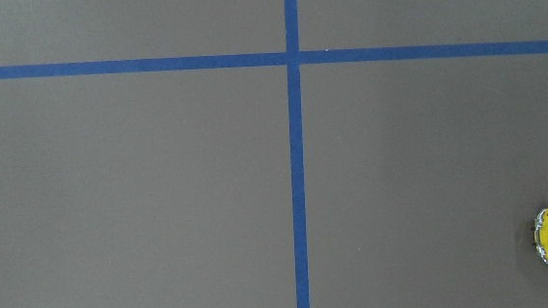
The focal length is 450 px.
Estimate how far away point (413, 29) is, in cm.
34.8
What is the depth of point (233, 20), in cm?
35.3
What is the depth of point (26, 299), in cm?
36.4
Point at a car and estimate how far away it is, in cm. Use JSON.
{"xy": [540, 230], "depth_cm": 33.3}
